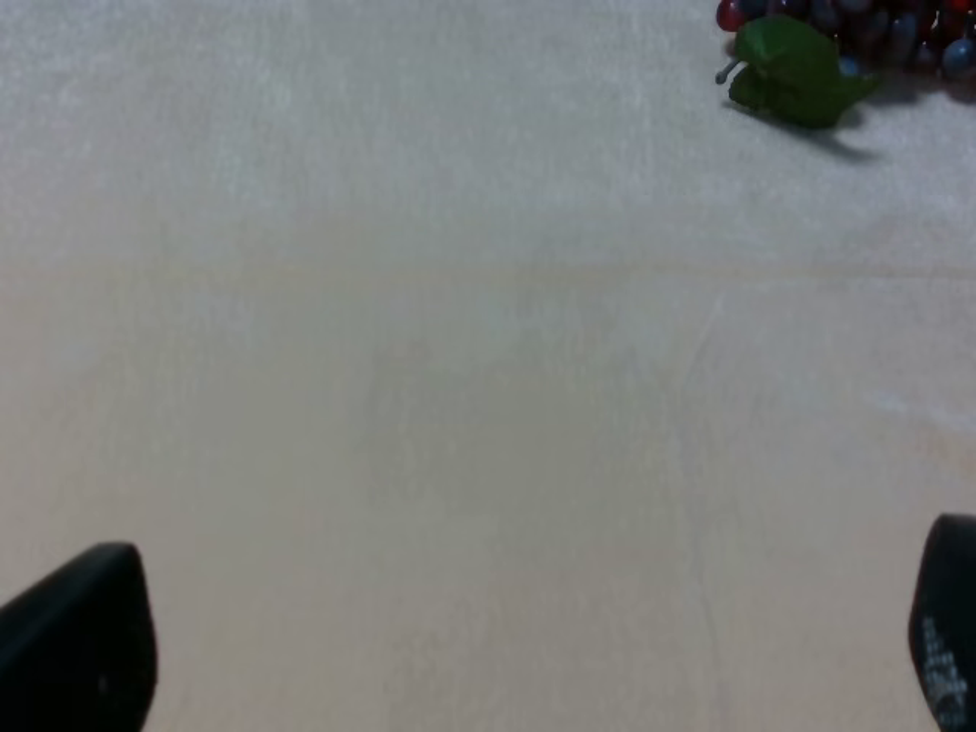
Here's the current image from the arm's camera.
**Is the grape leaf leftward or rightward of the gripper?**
right

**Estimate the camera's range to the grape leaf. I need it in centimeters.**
43.6 centimetres

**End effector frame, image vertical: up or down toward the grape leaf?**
up

